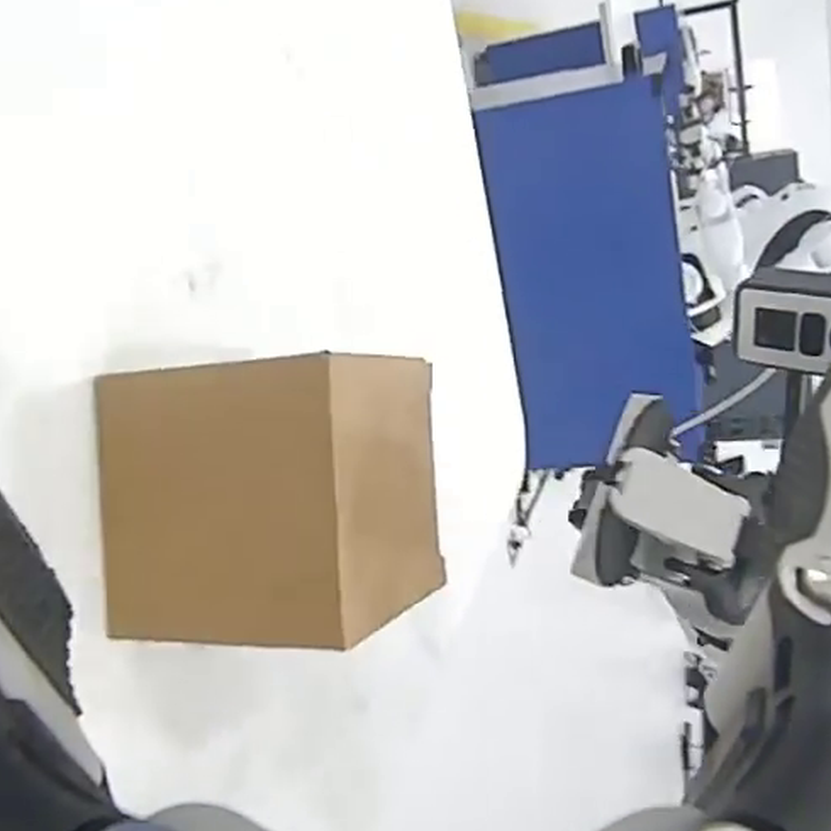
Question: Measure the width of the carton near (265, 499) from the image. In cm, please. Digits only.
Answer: 10.2

